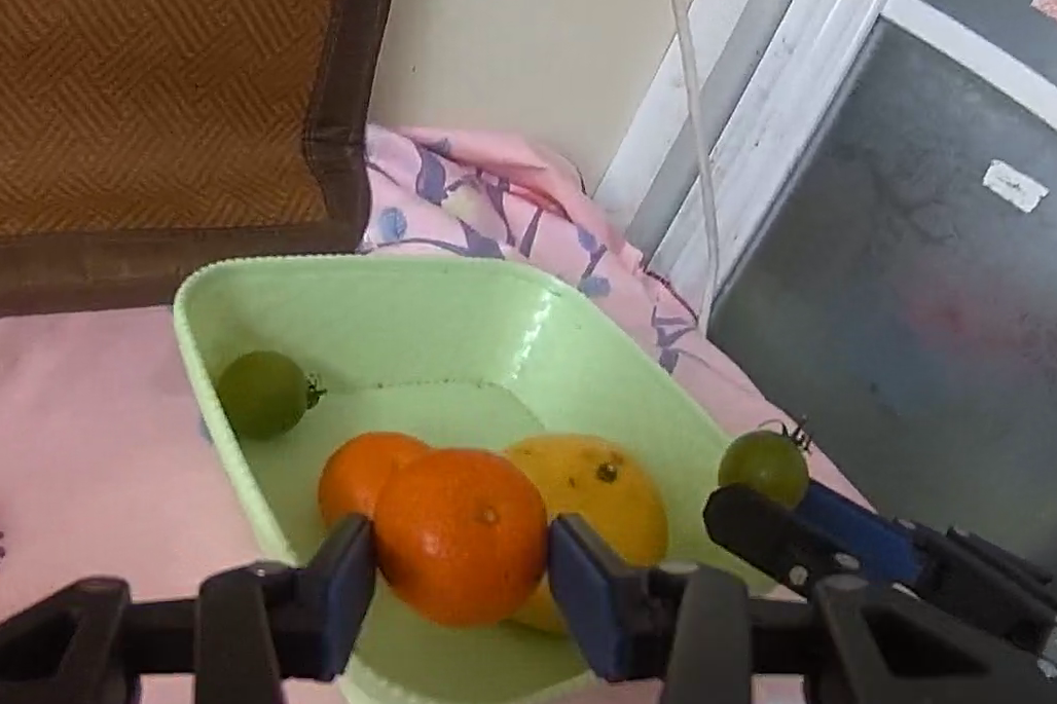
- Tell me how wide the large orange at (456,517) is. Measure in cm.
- 3.2 centimeters.
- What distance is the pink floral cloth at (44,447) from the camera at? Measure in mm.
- 218 millimeters.
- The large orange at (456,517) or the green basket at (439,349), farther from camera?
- The green basket.
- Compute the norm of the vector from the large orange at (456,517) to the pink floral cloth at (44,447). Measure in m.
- 0.155 meters.
